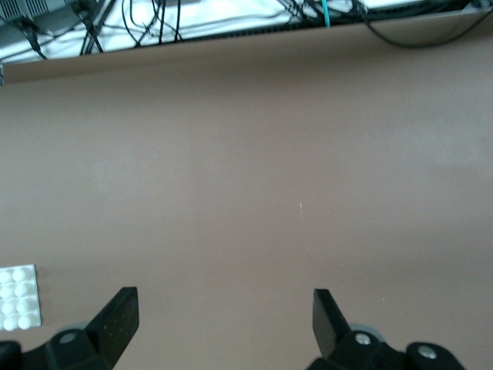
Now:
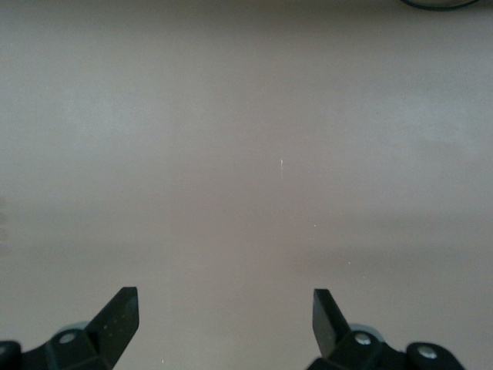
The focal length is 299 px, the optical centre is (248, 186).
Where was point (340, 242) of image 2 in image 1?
[370, 278]
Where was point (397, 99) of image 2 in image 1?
[404, 131]
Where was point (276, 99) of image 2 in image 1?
[287, 147]
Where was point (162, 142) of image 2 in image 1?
[186, 201]
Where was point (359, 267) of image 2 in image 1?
[395, 302]
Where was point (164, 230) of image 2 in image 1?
[195, 284]
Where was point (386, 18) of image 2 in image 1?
[379, 60]
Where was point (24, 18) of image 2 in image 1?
[60, 109]
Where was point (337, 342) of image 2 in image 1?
on the gripper
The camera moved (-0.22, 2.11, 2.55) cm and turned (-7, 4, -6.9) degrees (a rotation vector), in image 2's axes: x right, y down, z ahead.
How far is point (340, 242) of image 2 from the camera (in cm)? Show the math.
In image 1: (370, 278)
Lens distortion: small
Corrected for the turn = (370, 278) rotated by (7, -4, 6.9) degrees = (334, 250)
Parallax in y = 250 - 242 = 8 px, too small to triangulate
Estimated depth ≈ 57.4 cm
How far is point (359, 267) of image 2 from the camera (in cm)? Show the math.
In image 1: (395, 302)
Lens distortion: small
Corrected for the turn = (395, 302) rotated by (7, -4, 6.9) degrees = (353, 273)
Parallax in x = 353 - 359 = -6 px, too small to triangulate
Estimated depth ≈ 57.9 cm
